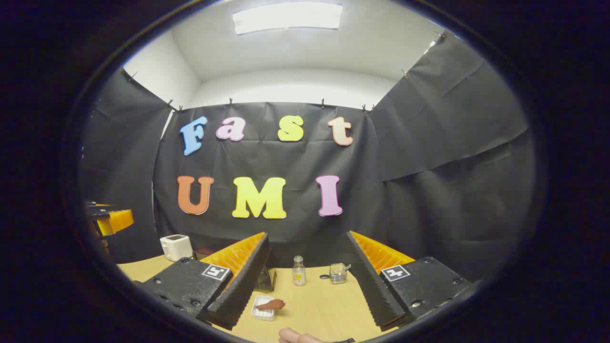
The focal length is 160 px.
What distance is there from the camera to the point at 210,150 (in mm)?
997

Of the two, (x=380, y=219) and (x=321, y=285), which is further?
(x=380, y=219)

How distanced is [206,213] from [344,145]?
117.8cm

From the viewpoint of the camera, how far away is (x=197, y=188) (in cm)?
90.3

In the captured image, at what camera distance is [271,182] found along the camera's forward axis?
1.01 meters

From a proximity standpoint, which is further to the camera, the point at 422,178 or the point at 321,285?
the point at 422,178

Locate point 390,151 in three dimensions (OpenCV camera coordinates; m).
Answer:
(0.622, -0.198, 1.002)

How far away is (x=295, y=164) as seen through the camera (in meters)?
1.07

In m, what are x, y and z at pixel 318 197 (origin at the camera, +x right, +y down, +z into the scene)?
(0.085, 0.173, 1.016)

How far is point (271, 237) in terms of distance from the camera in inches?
35.64

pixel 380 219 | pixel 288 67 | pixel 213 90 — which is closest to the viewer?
pixel 380 219

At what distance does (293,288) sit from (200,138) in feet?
4.33

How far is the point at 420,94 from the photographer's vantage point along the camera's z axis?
632 mm

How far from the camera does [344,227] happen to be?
982mm

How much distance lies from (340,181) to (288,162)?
39.2 cm

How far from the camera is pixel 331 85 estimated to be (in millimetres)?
1852

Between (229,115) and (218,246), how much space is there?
117.5 centimetres

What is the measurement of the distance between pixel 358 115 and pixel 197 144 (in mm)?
1437

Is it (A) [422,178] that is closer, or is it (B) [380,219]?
(A) [422,178]

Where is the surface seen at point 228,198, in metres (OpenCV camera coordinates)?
(-0.519, 0.184, 0.930)

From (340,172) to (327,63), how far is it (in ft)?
7.54

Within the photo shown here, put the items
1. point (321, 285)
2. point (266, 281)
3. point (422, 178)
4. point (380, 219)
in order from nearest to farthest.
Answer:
1. point (266, 281)
2. point (321, 285)
3. point (422, 178)
4. point (380, 219)

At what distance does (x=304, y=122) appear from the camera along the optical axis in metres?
1.17
